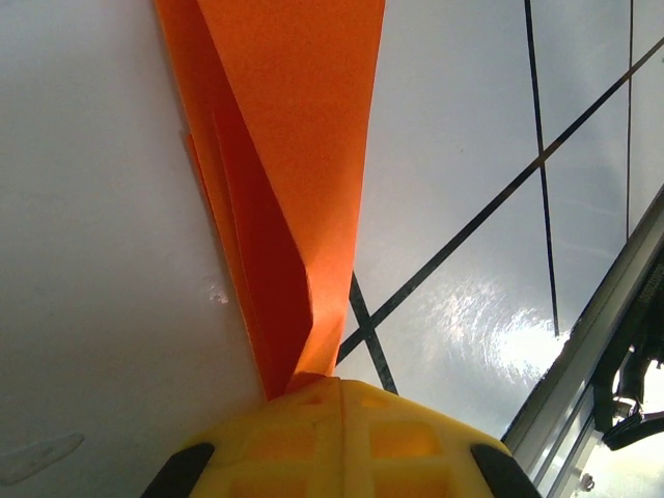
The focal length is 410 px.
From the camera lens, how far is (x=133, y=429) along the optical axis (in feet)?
0.225

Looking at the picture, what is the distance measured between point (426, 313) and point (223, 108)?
0.265 feet

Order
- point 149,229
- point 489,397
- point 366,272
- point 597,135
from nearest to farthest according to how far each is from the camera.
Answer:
point 149,229, point 366,272, point 489,397, point 597,135

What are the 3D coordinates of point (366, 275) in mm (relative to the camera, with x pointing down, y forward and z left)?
(6, 100, -9)

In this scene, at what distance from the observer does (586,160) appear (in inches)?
7.23

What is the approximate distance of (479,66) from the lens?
0.385 feet

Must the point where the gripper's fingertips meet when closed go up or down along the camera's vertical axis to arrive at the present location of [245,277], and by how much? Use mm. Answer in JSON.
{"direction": "up", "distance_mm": 29}

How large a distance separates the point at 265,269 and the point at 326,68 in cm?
3.9

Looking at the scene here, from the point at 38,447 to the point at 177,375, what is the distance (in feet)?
0.070

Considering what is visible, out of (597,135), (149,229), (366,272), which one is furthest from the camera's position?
(597,135)

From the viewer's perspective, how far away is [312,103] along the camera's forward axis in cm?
7.6

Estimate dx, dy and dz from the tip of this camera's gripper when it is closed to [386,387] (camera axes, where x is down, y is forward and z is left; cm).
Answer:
(0.3, 1.9, -1.4)

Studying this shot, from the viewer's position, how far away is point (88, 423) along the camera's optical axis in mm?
64

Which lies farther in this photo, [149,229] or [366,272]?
[366,272]

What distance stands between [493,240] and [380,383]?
0.209ft

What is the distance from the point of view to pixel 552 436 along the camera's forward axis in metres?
0.214

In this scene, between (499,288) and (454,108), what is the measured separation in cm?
6.9

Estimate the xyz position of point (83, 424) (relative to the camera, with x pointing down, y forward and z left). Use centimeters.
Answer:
(2.7, 6.3, 3.8)

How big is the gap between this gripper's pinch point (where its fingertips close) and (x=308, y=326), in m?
0.023

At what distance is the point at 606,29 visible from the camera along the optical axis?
0.174m

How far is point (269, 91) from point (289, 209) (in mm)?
21

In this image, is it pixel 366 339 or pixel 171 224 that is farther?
pixel 366 339

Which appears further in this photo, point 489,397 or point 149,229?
point 489,397

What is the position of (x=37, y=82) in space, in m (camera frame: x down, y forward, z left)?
(-0.022, 0.053, 0.038)

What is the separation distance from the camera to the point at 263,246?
0.251 ft

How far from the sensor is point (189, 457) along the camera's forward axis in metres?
0.061

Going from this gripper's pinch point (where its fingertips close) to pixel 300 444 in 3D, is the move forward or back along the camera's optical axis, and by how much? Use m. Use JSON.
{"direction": "back", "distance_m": 0.023}
